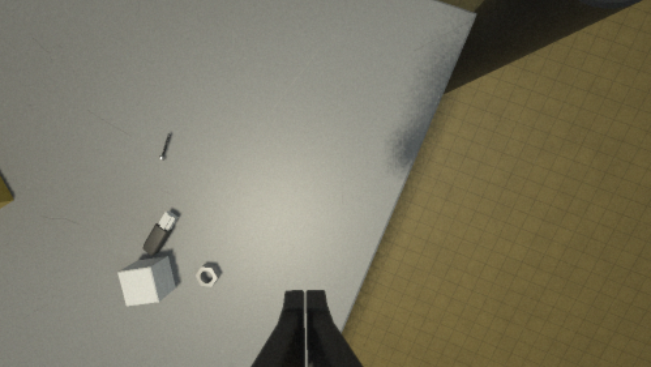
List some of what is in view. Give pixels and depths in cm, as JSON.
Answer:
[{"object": "nut", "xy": [204, 278], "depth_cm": 37.4}, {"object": "plug", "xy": [159, 234], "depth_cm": 36.2}, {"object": "block", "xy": [146, 281], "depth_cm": 34.8}]

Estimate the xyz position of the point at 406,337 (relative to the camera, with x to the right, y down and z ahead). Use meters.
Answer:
(0.249, 0.480, 1.205)

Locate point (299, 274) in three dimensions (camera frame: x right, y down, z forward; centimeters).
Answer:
(-2.6, 8.8, 36.9)

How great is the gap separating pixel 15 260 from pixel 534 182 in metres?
1.165

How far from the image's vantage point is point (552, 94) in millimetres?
1076

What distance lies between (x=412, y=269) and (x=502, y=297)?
270mm

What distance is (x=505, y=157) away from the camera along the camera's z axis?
110.8 cm

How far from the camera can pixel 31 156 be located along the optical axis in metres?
0.380

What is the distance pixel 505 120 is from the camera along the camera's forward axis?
1096 mm

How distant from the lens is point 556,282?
1.140 m

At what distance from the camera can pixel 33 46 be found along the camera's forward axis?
0.365 meters

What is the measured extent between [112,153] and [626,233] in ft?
4.212

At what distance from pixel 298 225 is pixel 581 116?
1.033 metres

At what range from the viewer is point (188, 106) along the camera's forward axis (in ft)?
1.174

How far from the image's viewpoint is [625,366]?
1152 mm
